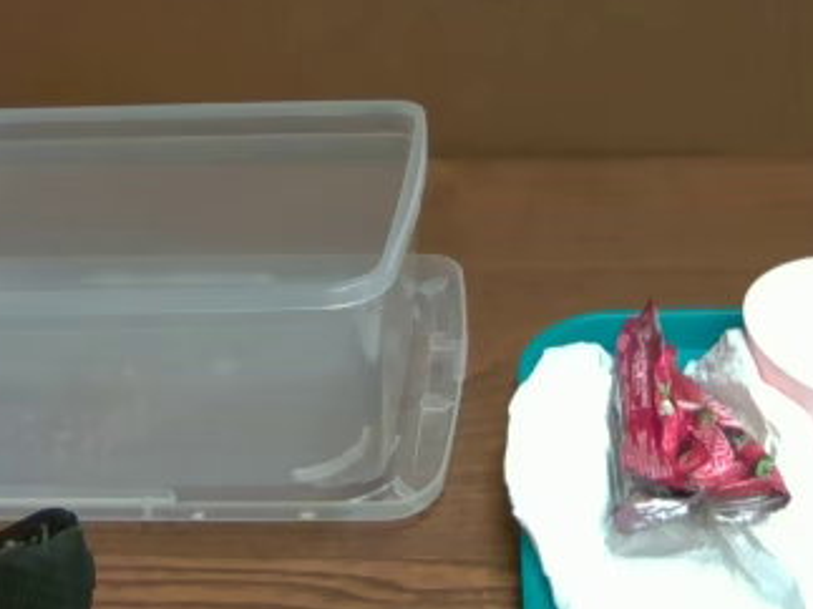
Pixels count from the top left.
Query: Does dragging the red snack wrapper @ (x=693, y=466) rightward take it away from the middle of the image?
Result: Yes
Query: In the camera view, is neither 'the gripper is right of the red snack wrapper @ (x=693, y=466)' nor 'the red snack wrapper @ (x=693, y=466) is left of the gripper' false?
Result: No
